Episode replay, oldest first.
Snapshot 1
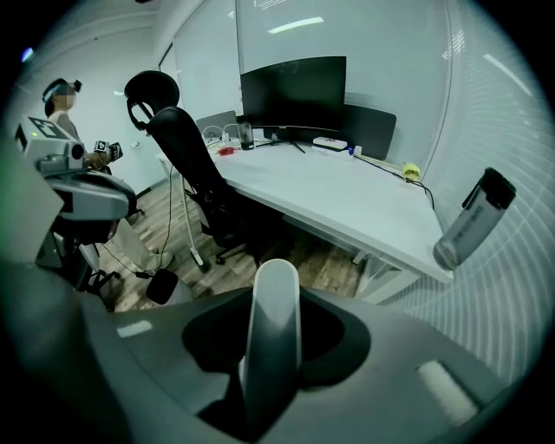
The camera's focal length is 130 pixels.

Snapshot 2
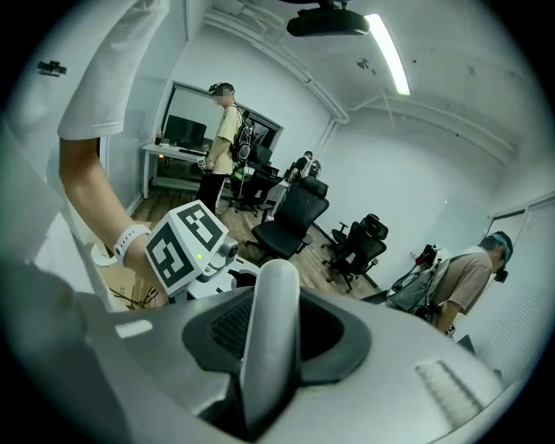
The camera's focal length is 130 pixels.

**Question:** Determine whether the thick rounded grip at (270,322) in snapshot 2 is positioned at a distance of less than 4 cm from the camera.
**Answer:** no

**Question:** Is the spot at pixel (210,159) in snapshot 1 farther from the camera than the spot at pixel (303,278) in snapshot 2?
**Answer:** no

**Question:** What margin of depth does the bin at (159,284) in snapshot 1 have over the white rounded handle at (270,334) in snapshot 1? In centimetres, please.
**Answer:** 58.8

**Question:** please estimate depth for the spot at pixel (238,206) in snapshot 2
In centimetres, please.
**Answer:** 252.7

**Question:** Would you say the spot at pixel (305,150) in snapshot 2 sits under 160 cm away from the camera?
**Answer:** no

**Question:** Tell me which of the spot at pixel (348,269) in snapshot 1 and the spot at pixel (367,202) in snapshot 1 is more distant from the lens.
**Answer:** spot at pixel (348,269) in snapshot 1

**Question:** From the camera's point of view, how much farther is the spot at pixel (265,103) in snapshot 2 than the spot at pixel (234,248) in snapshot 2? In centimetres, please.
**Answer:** 184.3

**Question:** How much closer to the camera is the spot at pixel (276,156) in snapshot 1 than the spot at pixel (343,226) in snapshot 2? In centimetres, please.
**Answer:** 199.5

